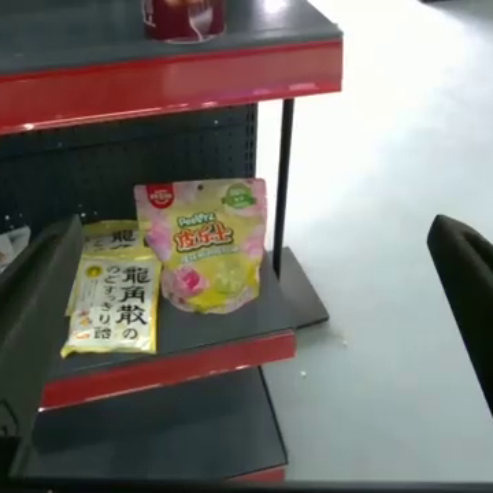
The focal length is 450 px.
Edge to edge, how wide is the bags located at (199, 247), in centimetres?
roughly 16.1 centimetres

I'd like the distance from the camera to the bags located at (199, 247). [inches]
roughly 24.8 inches

